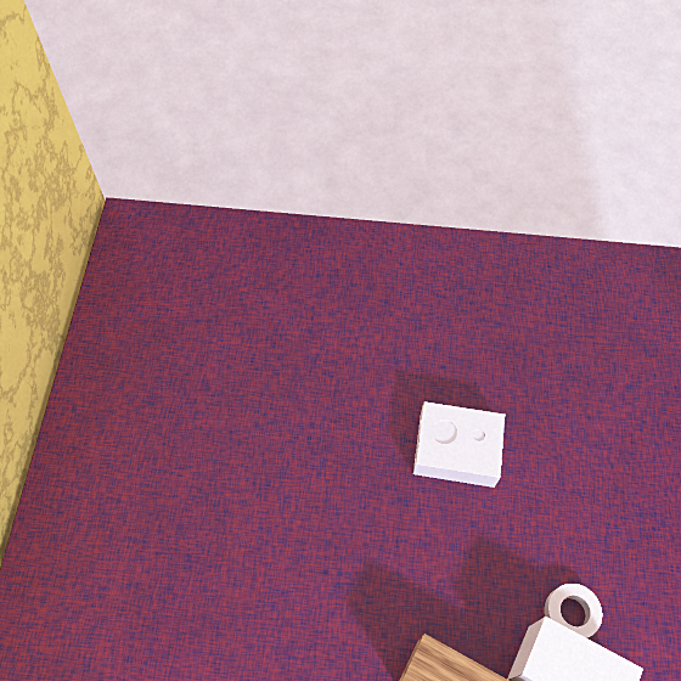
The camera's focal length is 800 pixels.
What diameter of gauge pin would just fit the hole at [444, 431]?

1.2 inches

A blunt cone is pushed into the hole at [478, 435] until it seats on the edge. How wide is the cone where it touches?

0.6 inches

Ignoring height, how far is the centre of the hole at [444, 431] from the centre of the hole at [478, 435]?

1.6 inches

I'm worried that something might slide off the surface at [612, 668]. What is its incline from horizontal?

0 degrees

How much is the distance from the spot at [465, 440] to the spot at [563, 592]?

7.6 inches

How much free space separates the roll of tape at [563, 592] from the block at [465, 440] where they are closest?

5.1 inches

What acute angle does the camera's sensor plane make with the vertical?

63 degrees

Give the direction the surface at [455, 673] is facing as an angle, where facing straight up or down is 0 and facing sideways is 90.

0 degrees

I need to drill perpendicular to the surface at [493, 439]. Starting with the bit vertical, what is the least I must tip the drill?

0 degrees

